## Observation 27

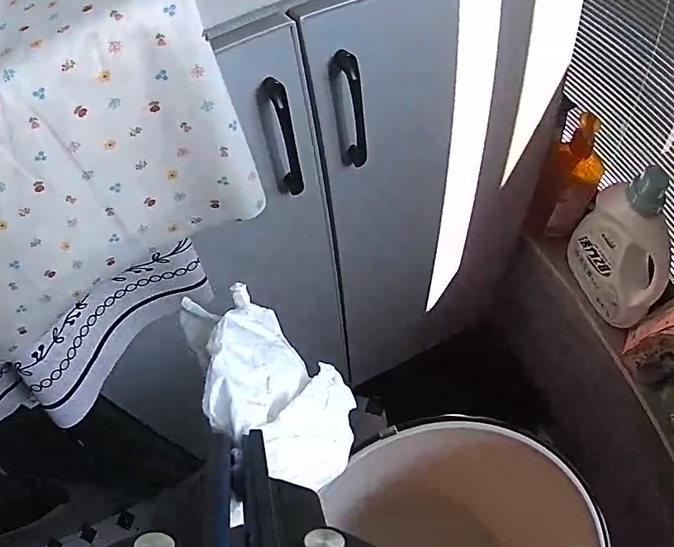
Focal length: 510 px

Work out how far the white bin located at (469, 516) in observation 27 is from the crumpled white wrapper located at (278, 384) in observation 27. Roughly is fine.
About 41 centimeters
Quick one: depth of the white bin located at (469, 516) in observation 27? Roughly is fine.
About 45 centimeters
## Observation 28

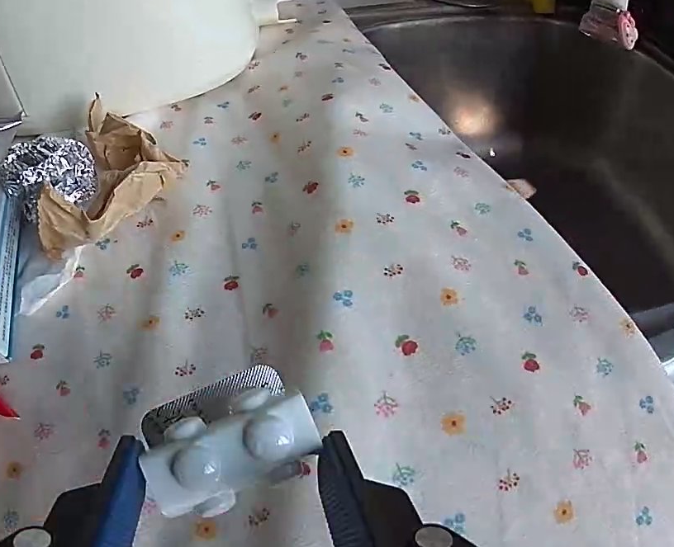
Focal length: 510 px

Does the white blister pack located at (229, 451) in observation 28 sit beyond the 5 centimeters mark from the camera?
Yes
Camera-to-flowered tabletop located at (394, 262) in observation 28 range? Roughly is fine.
About 20 centimeters
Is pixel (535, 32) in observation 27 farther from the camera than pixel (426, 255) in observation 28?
Yes
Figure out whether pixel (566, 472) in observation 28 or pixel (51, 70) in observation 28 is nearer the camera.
Pixel (566, 472) in observation 28
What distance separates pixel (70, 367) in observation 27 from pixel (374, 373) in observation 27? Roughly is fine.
About 67 centimeters
